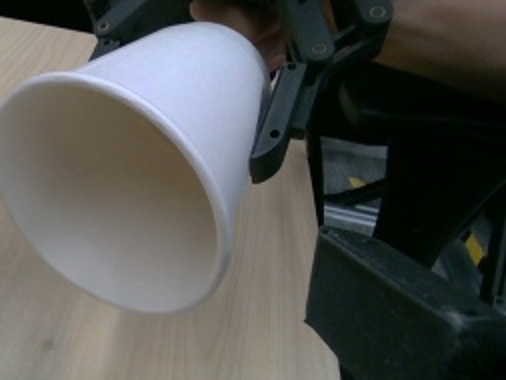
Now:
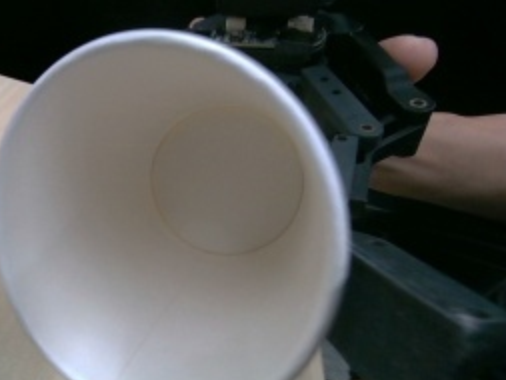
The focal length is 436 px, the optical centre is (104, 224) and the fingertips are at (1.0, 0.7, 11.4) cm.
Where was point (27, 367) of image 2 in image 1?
[37, 303]
